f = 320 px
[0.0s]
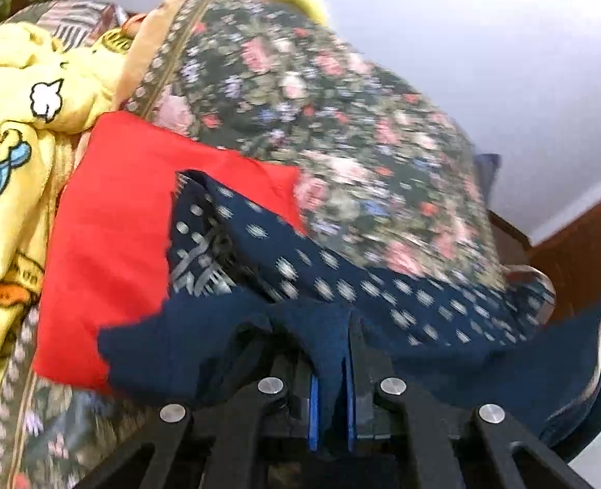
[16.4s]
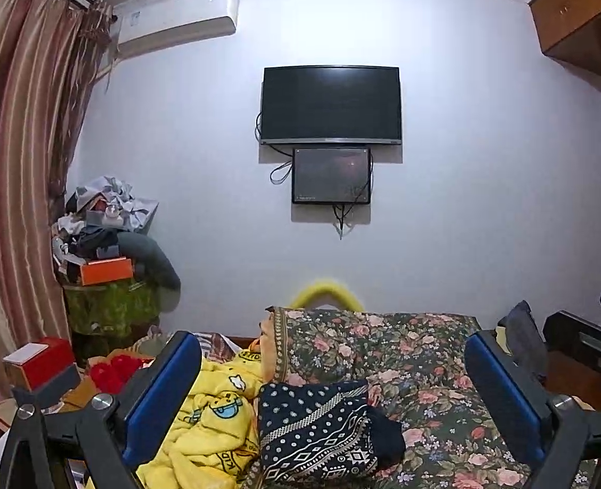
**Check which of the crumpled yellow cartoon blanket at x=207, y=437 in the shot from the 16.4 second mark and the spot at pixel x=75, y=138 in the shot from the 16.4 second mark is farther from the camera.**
The spot at pixel x=75, y=138 in the shot from the 16.4 second mark.

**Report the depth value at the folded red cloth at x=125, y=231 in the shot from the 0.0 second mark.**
About 22.2 cm.

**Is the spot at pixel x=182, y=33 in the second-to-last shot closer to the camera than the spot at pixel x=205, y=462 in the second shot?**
Yes.

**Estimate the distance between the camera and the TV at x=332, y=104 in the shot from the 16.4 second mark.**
About 150.8 cm.

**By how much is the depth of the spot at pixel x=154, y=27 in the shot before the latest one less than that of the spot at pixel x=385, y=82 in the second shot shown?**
119.1 cm.

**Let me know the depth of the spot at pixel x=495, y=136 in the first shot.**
About 131.7 cm.

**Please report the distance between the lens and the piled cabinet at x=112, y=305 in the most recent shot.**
About 132.1 cm.

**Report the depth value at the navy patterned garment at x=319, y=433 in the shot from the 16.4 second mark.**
About 44.9 cm.

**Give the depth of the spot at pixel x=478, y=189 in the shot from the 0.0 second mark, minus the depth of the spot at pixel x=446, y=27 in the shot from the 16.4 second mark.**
-82.8 cm.

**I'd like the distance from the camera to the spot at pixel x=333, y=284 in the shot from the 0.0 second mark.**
About 23.3 cm.

